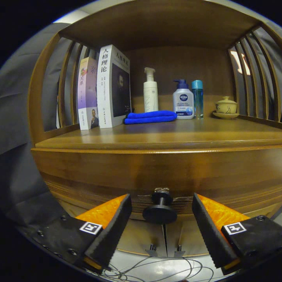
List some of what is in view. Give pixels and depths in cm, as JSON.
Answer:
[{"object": "drawer knob", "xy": [160, 209], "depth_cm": 10.8}, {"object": "counter", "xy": [169, 137], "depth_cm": 15.7}]

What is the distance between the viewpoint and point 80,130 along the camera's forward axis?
0.33 meters

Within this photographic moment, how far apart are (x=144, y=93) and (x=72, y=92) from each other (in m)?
0.22

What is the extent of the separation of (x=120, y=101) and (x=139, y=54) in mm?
301

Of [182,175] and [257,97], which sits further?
[257,97]

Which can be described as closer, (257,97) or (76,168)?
(76,168)

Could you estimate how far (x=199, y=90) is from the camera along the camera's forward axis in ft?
1.08

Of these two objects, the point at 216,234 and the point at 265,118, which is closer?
the point at 216,234

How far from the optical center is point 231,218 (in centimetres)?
6.5

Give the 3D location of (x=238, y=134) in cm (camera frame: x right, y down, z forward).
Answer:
(13.2, -1.2, 14.0)

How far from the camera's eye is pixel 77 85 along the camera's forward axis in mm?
322

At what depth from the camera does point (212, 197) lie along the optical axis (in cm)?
12.9

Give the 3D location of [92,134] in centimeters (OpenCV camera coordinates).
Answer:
(-9.7, -1.6, 24.0)

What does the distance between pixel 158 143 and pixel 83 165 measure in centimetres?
10.9

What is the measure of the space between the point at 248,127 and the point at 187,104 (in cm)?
18.7

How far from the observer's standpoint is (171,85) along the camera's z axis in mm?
433

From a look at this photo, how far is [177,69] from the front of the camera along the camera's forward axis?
1.344ft

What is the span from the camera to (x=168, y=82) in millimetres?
432
